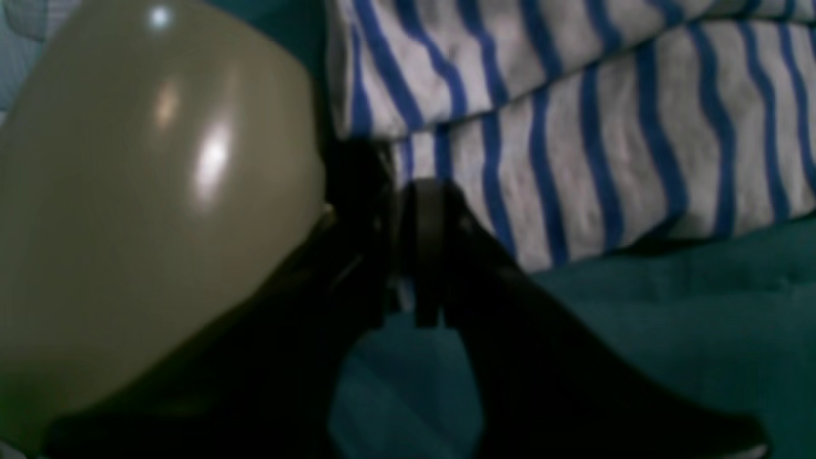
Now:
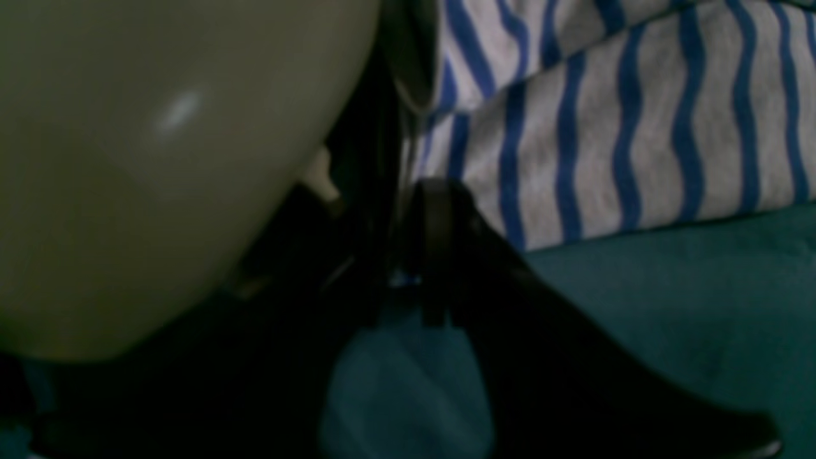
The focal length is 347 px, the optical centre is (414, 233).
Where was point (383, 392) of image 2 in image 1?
[385, 437]
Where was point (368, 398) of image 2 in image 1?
[372, 443]
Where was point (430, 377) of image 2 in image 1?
[424, 422]
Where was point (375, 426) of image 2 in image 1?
out of view
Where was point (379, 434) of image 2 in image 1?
out of view
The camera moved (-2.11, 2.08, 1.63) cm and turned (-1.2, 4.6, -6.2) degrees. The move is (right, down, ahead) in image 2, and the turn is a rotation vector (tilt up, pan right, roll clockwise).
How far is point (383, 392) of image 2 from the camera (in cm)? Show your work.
Same point in image 1: (385, 437)
Lens distortion: small
With the camera's turn undone = (385, 437) rotated by (1.2, -4.6, 6.2) degrees = (336, 424)
Shift in x = 336 - 383 = -47 px
Pixels from centre = 336 - 414 = -78 px
Depth = (focal length * move right - pixels from centre * move ahead) / shift = (347 * (-2.11) - (-78) * 1.63) / (-47) = (-732.17 - (-127.14)) / (-47) = -605.03 / (-47) = 12.9 cm
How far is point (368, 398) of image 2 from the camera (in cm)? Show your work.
Same point in image 1: (372, 443)
Lens distortion: small
With the camera's turn undone = (372, 443) rotated by (1.2, -4.6, 6.2) degrees = (322, 429)
Shift in x = 322 - 368 = -46 px
Pixels from centre = 322 - 414 = -92 px
Depth = (focal length * move right - pixels from centre * move ahead) / shift = (347 * (-2.11) - (-92) * 1.63) / (-46) = (-732.17 - (-149.96)) / (-46) = -582.21 / (-46) = 12.7 cm
